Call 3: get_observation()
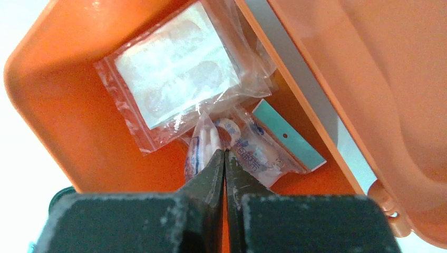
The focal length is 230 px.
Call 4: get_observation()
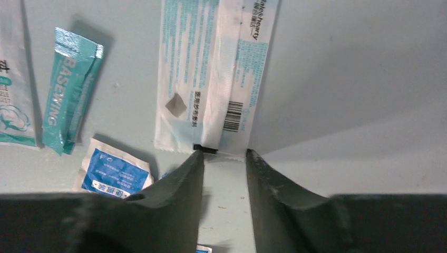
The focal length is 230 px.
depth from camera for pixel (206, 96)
13.7 cm.

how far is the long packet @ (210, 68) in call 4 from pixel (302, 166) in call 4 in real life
9.0 cm.

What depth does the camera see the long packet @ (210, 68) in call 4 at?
13.1 cm.

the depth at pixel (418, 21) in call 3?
11.1 cm.

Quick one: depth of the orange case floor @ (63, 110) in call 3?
16.6 cm.

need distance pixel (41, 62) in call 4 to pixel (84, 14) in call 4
3.9 cm.

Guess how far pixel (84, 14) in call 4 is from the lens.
11.9 cm.

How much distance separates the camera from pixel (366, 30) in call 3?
10.7 cm.

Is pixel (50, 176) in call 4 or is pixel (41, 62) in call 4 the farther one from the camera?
Pixel (50, 176) in call 4.

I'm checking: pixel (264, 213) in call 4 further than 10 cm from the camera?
No.

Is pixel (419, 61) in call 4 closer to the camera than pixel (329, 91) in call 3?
No.

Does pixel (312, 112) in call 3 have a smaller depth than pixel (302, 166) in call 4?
Yes.

